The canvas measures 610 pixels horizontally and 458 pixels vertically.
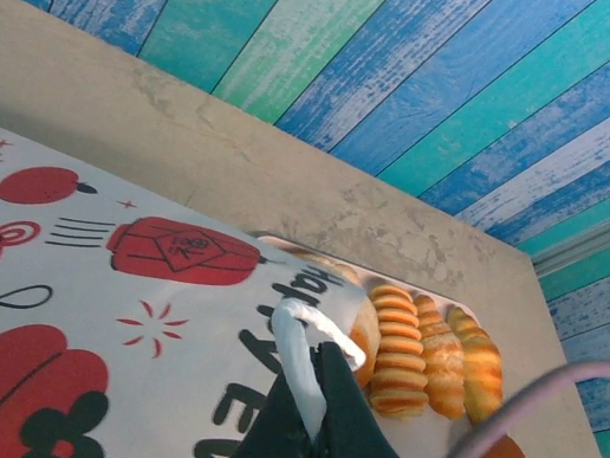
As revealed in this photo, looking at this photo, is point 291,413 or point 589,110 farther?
point 589,110

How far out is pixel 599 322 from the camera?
0.83 metres

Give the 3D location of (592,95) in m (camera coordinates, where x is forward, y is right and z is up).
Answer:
(0.603, 0.388, 0.180)

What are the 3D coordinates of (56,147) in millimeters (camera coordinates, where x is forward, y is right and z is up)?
(396, -215, 70)

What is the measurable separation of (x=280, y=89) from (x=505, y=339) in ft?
1.63

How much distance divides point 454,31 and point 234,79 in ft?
0.87

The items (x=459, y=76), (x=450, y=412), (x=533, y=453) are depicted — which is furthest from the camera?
(x=533, y=453)

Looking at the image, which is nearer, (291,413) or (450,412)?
(291,413)

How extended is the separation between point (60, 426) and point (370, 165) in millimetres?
598

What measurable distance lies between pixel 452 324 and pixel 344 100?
324mm

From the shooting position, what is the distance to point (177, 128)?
1.618 feet

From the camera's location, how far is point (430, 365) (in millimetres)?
515

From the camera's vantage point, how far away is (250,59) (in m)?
0.54

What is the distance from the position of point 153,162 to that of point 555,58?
19.38 inches

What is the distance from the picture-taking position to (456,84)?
0.58 meters

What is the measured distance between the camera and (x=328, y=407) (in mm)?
69

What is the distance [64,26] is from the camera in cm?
46.2

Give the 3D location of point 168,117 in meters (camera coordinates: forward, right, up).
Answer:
(0.492, -0.147, 0.119)

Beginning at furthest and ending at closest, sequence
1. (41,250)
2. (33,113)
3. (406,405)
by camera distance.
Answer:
(406,405), (33,113), (41,250)

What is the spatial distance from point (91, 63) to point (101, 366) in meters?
0.40

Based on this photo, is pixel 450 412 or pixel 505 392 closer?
pixel 450 412

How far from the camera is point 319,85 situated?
57.3 centimetres

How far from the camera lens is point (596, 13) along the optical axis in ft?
1.66
